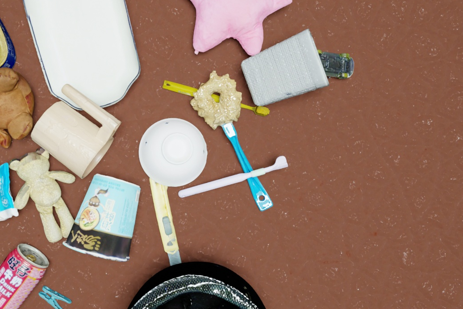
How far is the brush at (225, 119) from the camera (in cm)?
69.3
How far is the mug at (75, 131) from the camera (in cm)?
65.0
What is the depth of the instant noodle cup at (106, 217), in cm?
65.8
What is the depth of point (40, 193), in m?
0.640
